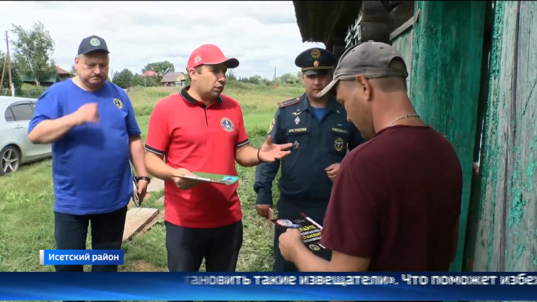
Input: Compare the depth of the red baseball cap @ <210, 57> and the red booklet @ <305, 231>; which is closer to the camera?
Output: the red booklet
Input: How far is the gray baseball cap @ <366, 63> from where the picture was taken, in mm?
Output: 1596 mm
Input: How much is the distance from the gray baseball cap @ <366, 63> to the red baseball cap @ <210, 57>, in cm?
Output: 92.8 cm
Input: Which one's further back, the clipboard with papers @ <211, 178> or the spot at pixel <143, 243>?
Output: the spot at pixel <143, 243>
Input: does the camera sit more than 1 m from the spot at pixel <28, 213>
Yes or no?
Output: yes
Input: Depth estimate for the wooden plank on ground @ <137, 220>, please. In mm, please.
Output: 2946 mm
